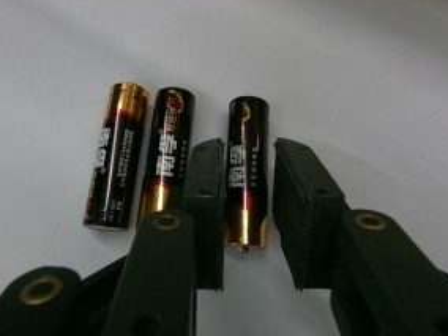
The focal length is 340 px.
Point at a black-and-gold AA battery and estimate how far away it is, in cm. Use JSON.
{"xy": [117, 155], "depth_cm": 10.9}
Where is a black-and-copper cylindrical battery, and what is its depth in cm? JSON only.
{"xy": [175, 100], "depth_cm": 11.5}
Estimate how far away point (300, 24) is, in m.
0.139
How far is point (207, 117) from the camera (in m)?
0.125
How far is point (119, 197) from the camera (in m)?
0.106
